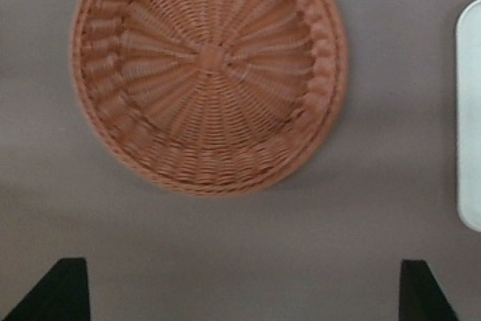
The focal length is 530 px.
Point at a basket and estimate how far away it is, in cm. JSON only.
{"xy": [209, 48], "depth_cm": 58.9}
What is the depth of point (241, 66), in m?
0.590
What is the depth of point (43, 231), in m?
0.663
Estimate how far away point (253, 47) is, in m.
0.584
